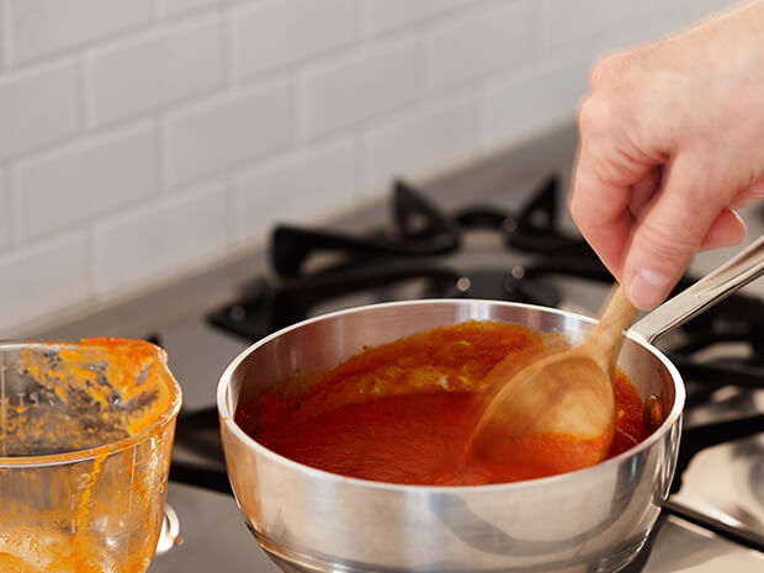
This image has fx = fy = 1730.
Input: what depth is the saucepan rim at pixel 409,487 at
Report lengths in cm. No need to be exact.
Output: 62 cm or so.
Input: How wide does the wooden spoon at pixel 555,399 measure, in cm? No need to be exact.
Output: I'd estimate 6 cm.
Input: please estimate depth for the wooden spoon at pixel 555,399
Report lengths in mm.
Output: Somewhere near 721 mm.
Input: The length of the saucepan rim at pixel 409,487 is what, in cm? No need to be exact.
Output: Roughly 18 cm.
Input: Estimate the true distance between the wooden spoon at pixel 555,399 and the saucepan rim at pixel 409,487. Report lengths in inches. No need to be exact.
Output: 5 in or so.
